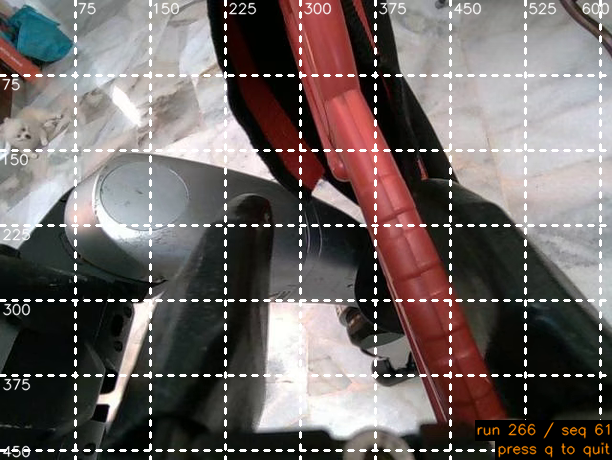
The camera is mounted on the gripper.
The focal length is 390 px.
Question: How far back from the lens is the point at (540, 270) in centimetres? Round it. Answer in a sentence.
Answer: The point at (540, 270) has a depth from the camera of 6 centimetres.

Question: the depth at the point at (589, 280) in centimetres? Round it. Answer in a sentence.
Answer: The point at (589, 280) lies at roughly 65 centimetres from the camera.

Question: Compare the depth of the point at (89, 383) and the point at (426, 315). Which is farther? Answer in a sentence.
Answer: Of the point at (89, 383) and the point at (426, 315), the more distant from the viewpoint is the point at (89, 383).

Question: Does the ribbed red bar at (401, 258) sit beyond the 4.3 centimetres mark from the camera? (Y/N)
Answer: Y.

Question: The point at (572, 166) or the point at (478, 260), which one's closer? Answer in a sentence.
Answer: Of the point at (478, 260) and the point at (572, 166), the shallower in depth is the point at (478, 260).

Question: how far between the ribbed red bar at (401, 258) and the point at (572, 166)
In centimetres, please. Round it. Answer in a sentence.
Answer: The straight-line distance between the ribbed red bar at (401, 258) and the point at (572, 166) is 82 centimetres.

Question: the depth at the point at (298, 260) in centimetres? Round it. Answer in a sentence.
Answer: Along the camera's viewing axis, the point at (298, 260) is 27 centimetres out.

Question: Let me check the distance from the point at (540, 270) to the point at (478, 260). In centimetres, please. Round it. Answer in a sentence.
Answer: Between the point at (540, 270) and the point at (478, 260), the distance is 1 centimetre.

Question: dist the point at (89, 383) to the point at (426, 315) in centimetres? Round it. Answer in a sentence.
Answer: The actual distance between the point at (89, 383) and the point at (426, 315) is close to 18 centimetres.

